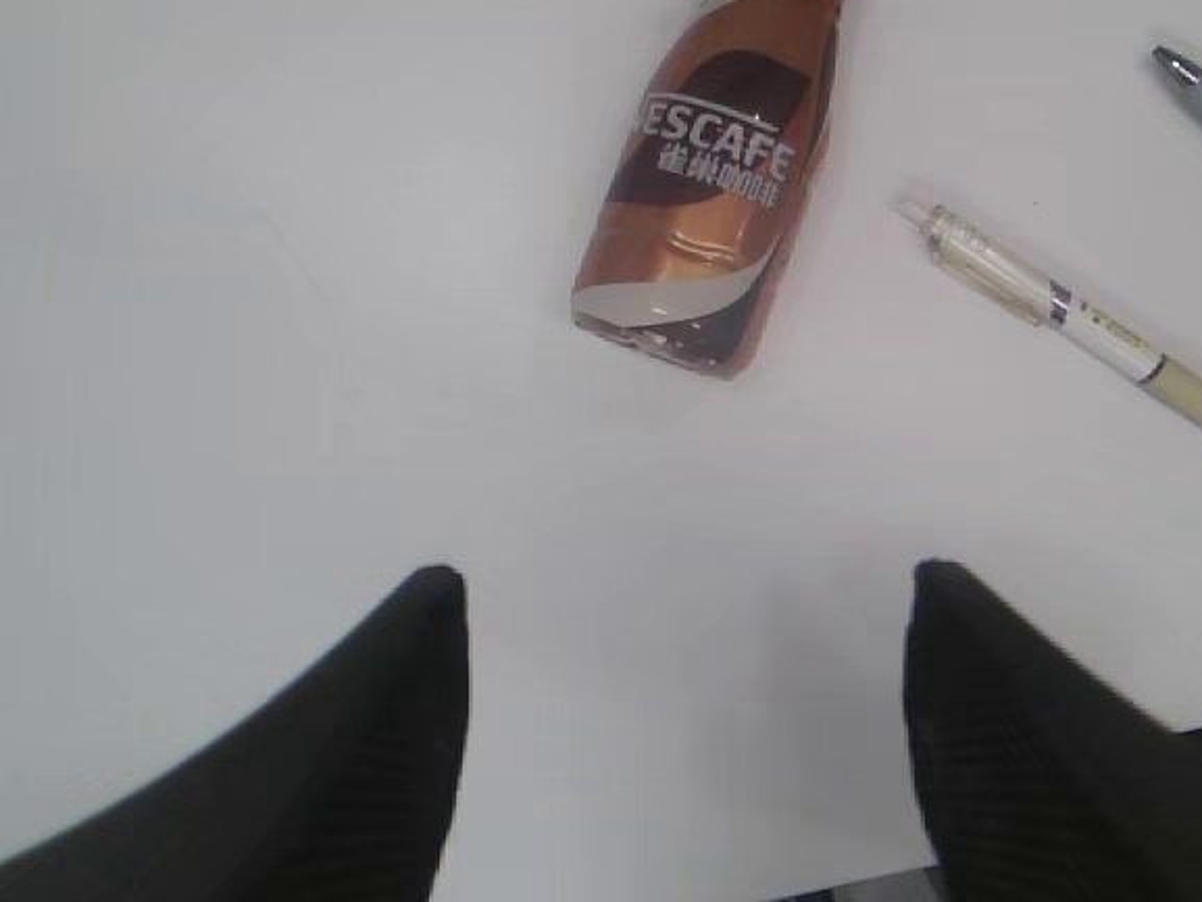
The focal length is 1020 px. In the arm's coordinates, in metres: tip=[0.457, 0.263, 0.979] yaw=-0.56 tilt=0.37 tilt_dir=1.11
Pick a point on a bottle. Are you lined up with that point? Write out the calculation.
Bottle: pixel (705, 203)
Spot straight below the gripper: (704, 464)
Error right in the picture ≈ 0.000 m
Error up in the picture ≈ 0.077 m
Picture right, in the arm's axes = (cos(yaw), sin(yaw)) = (cos(-0.56), sin(-0.56)) = (0.847, -0.531)
Picture up, in the arm's axes = (-sin(yaw), cos(yaw)) = (0.531, 0.847)
Move = error right × picture right + error up × picture up = 0.000 × (0.847, -0.531) + 0.077 × (0.531, 0.847) = (0.041, 0.065) m
New position = tip + move = (0.457, 0.263) + (0.041, 0.065) = (0.498, 0.328) m
Distance to move = √(0.041² + 0.065²) = 0.077 m
Lined up (within 0.02 m)? 0.077 ≥ 0.02, so no
